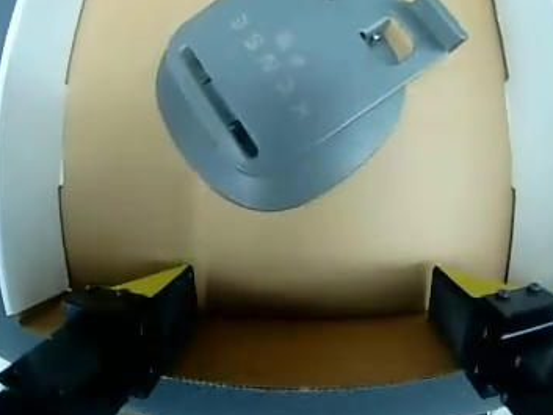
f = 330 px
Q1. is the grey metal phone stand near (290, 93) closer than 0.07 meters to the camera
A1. No

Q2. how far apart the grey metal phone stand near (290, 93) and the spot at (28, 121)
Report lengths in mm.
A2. That's roughly 121 millimeters.

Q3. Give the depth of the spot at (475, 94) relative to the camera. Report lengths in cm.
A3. Estimated at 11.9 centimeters.

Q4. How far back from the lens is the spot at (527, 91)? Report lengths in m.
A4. Around 0.103 meters.

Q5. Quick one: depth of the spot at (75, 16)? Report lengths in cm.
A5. Around 13.1 centimeters.

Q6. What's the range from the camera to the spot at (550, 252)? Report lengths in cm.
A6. Maybe 9.6 centimeters.

